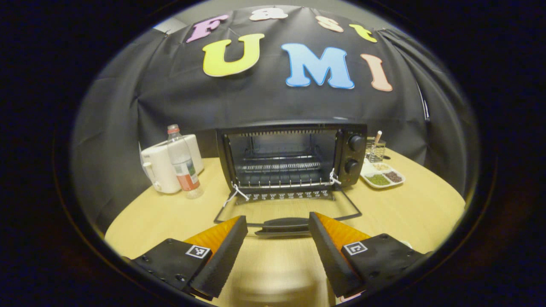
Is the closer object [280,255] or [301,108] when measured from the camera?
[280,255]

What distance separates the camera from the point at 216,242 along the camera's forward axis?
0.268 ft

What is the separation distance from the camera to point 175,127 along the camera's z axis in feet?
0.96

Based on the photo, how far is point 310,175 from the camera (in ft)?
1.31

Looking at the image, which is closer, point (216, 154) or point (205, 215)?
point (205, 215)

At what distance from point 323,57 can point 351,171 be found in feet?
2.20

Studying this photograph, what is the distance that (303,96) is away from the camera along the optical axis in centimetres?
58.2

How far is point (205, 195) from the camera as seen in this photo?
0.38 metres

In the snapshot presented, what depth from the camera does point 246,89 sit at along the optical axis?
0.57 metres

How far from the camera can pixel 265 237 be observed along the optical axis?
0.746 feet

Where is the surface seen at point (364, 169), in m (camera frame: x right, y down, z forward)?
(0.332, 0.056, 0.410)

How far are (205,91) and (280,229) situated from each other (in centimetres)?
72.1

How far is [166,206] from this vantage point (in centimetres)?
31.2

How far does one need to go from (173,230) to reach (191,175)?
0.627 ft

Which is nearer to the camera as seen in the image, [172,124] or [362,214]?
[362,214]

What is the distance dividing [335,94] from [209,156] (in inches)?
30.16

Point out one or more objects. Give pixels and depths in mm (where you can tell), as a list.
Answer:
- black electric oven [294, 156]
- white toaster [168, 164]: 346 mm
- round wooden table [410, 213]
- glass cup [376, 152]

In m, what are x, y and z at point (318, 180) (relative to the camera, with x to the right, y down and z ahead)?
(0.132, 0.081, 0.376)
